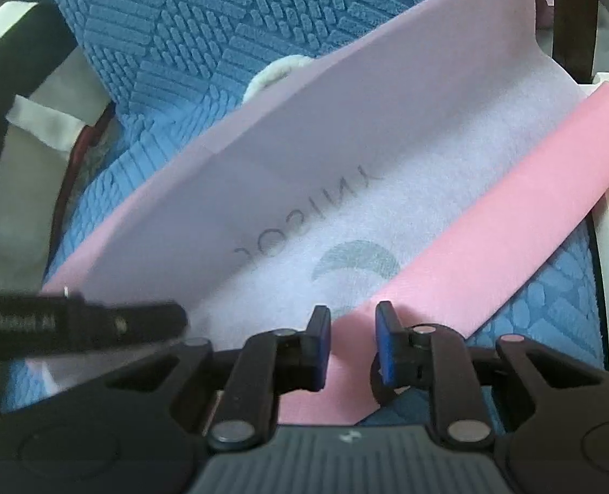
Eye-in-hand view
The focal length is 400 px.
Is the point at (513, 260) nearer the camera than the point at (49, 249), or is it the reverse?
The point at (513, 260)
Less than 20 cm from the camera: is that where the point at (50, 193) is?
No
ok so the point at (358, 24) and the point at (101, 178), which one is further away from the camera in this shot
The point at (101, 178)
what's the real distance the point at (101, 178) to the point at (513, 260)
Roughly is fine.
Approx. 32 cm
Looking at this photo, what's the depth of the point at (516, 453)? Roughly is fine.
Approx. 5 cm
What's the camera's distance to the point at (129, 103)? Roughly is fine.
Approx. 34 cm
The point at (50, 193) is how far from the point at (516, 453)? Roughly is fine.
Approx. 37 cm
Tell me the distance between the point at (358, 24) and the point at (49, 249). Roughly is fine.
Approx. 32 cm
